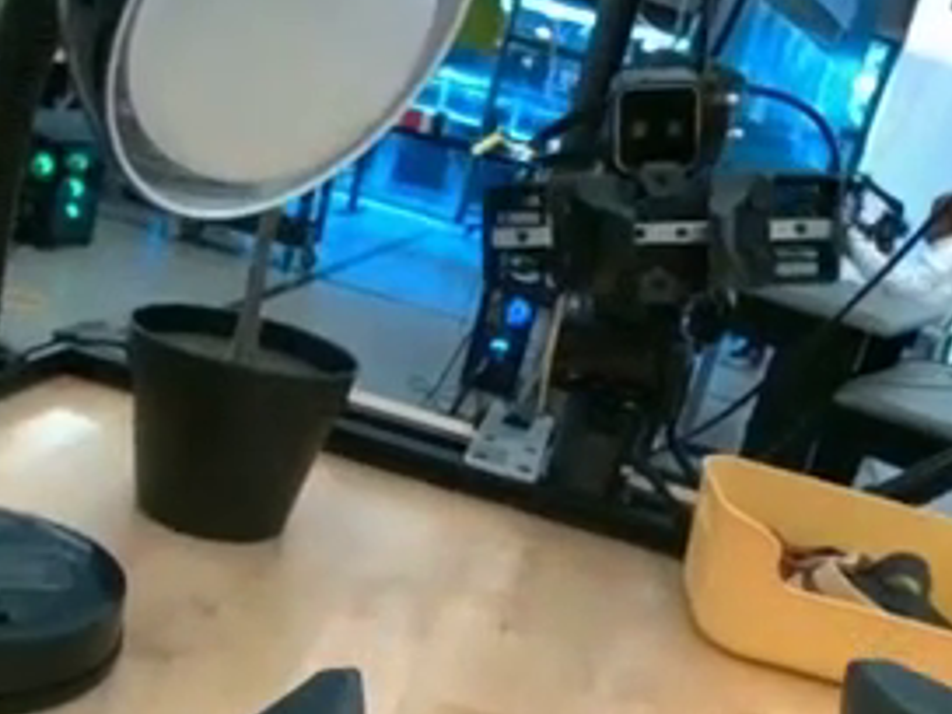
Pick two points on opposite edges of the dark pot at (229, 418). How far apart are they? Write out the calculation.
Physical span ≈ 9.5 cm
Edge pixels: (134, 405), (321, 449)
Span in the image = √((321 - 134)² + (449 - 405)²) = 192 px
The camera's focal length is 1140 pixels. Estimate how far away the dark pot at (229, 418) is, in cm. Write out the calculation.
Distance = focal length × physical span / span in the image = 1140 × 9.5 / 192 = 56.4 cm
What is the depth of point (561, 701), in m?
0.526
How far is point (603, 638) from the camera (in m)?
0.608
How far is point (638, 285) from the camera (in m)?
0.594
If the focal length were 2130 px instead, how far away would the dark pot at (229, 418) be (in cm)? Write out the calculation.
Distance = focal length × physical span / span in the image = 2130 × 9.5 / 192 = 105.4 cm
